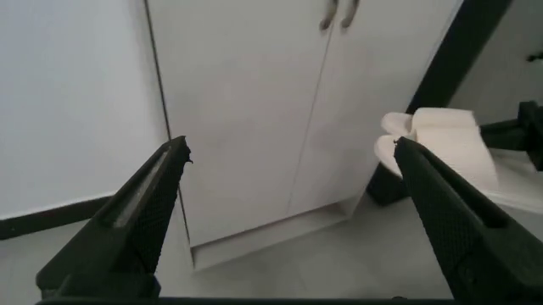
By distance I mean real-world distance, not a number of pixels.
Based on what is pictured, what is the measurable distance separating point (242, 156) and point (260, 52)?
6.26 inches

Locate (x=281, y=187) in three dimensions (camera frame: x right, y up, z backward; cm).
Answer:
(2.2, -6.2, -53.2)

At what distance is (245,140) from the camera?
1.304 ft

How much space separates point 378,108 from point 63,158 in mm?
618

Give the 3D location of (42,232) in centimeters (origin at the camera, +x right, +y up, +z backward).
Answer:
(-54.0, -18.4, -64.5)

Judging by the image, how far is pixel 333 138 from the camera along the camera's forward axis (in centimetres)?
50.0

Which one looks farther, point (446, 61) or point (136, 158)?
point (136, 158)

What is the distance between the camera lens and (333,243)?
2.506ft

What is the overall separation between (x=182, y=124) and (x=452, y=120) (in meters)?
0.292

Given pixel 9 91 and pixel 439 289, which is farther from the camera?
pixel 439 289

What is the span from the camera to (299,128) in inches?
17.26

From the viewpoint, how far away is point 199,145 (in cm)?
36.1

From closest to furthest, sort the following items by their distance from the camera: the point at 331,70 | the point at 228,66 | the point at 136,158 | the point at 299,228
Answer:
the point at 228,66
the point at 331,70
the point at 136,158
the point at 299,228

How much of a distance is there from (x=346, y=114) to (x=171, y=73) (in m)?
0.302

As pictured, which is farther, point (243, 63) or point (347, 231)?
point (347, 231)

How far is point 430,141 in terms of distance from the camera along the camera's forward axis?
26.2 cm

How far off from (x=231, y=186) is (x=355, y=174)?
1.038ft

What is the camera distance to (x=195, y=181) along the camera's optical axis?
403 mm

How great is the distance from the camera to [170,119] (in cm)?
31.3

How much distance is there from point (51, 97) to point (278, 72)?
1.307ft

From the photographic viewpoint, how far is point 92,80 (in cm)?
47.3

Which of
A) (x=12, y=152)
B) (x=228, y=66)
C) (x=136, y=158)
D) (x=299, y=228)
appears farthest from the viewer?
(x=299, y=228)

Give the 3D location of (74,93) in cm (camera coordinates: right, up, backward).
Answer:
(-34.0, 10.8, -47.3)
